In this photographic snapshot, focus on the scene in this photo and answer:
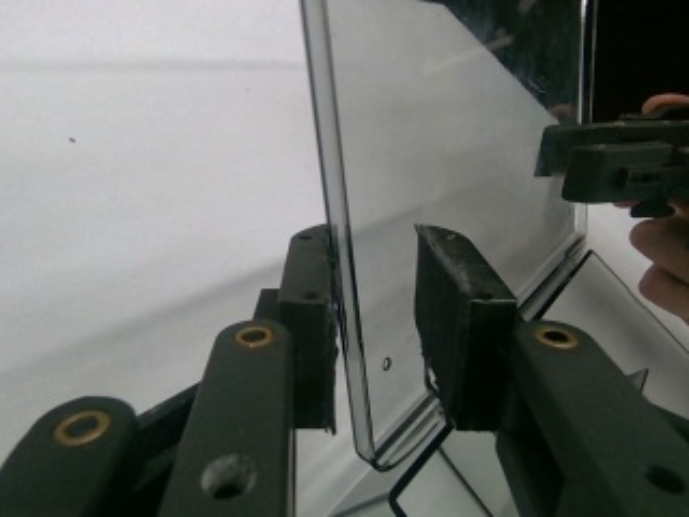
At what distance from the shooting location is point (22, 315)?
11.9cm

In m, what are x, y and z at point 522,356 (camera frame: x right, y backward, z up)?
(0.026, -0.070, -0.015)

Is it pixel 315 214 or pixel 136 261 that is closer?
pixel 136 261

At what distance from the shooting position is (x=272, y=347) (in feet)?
0.225

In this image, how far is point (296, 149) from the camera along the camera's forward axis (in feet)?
0.738

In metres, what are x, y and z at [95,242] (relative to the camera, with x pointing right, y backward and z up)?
(-0.078, -0.142, 0.005)

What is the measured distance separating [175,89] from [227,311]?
0.368 feet

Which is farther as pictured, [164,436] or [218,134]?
[218,134]

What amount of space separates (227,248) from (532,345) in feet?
0.396

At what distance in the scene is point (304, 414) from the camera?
0.263 ft

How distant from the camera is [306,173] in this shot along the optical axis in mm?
219

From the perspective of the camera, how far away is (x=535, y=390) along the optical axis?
0.065 meters

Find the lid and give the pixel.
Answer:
(453, 138)

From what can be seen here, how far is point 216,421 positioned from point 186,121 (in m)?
0.169

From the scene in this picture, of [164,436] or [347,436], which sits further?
[347,436]

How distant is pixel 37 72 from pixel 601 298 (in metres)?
0.327

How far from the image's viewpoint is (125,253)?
0.145 m

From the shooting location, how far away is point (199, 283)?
15.3 cm
